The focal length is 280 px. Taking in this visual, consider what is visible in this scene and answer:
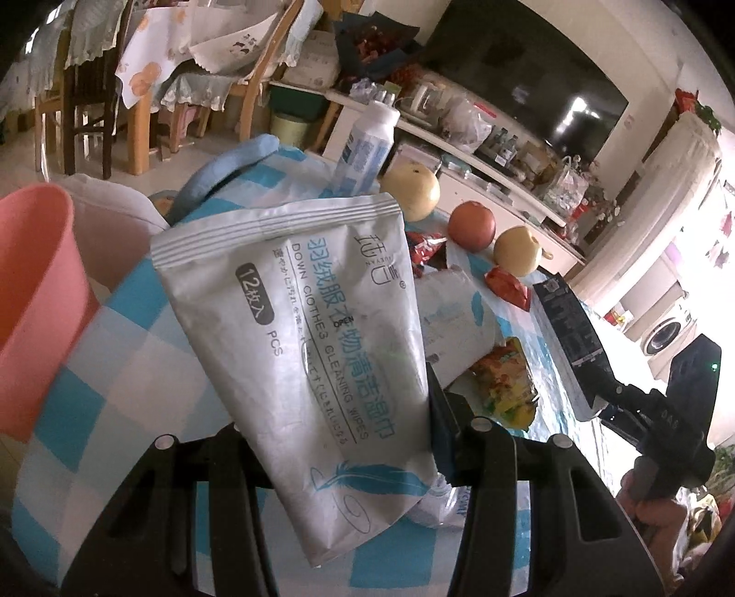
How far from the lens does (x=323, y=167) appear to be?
39.8 centimetres

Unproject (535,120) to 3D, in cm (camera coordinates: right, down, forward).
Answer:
(96.1, -100.4, 111.4)

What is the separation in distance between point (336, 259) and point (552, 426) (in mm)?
295

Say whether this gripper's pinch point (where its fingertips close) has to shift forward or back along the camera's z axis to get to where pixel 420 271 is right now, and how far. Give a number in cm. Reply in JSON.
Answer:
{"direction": "forward", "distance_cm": 8.7}

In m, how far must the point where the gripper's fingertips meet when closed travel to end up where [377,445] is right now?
0.046

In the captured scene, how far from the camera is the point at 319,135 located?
1.189 m

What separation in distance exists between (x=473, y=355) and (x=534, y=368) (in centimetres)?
14.3

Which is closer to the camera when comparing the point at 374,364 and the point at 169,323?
the point at 374,364

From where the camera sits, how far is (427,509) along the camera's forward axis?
0.411 ft

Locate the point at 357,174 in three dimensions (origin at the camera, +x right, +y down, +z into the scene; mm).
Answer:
(-8, -156, 327)

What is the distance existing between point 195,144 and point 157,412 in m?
1.603

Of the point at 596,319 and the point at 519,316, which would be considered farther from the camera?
the point at 596,319

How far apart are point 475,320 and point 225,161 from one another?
33.3 cm

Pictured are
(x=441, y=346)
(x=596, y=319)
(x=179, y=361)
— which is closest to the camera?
(x=179, y=361)

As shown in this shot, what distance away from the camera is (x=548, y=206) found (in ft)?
4.122

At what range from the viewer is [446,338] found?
7.76 inches

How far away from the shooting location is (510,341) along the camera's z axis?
0.250 metres

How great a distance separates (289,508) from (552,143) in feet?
6.097

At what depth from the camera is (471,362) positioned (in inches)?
7.96

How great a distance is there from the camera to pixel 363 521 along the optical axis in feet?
0.264

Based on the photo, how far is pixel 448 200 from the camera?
1.300 meters

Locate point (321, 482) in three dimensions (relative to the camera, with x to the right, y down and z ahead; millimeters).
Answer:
(-13, 58, 75)

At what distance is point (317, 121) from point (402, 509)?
148.2cm

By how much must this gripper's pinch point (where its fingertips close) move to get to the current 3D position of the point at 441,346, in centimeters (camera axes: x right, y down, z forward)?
(5.6, -0.2, 6.2)

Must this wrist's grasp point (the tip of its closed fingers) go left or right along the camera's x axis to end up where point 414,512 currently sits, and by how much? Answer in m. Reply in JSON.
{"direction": "right", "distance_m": 0.029}

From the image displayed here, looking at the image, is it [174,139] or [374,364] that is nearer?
[374,364]

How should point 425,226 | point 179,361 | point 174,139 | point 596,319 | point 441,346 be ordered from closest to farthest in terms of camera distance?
1. point 179,361
2. point 441,346
3. point 425,226
4. point 596,319
5. point 174,139
